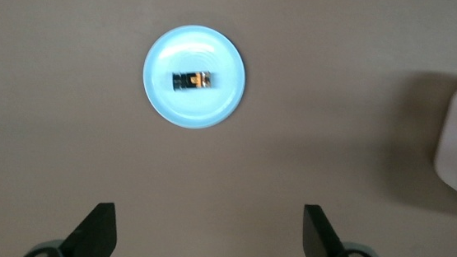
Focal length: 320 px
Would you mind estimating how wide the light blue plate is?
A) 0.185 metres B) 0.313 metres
A
